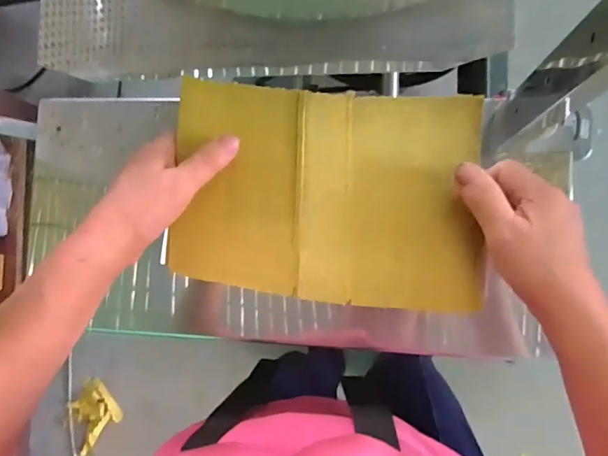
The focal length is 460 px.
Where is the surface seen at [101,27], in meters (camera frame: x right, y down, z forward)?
(-0.373, -0.370, 0.850)

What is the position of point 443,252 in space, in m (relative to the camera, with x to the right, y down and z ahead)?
(0.103, 0.018, 0.342)

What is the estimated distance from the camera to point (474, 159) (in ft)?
1.14

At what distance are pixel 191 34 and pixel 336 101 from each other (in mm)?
676

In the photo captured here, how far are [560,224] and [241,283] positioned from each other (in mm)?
229

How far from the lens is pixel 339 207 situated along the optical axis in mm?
353

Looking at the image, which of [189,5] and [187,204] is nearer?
[187,204]

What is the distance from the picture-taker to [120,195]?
33.5 centimetres

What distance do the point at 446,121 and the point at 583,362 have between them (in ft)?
0.61

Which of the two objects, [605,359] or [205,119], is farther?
[205,119]

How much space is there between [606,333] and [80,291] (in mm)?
335

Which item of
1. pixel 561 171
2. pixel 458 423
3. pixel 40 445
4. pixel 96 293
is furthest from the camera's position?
pixel 40 445

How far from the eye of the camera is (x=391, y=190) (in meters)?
0.35

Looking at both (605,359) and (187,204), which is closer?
(605,359)

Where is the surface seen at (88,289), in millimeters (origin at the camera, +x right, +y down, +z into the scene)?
(-146, 42, 313)

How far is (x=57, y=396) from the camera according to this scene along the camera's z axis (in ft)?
4.15

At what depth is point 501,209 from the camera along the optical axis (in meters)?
0.31

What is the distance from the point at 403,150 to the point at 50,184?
417mm

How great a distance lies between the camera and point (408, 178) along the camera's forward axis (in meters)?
0.35

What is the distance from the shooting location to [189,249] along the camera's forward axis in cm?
36.1

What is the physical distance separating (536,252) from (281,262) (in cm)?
17.6

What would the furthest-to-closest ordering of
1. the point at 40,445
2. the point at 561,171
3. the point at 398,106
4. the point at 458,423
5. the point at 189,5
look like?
the point at 40,445
the point at 189,5
the point at 458,423
the point at 561,171
the point at 398,106

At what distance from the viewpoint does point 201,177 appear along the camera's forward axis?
34.9 cm
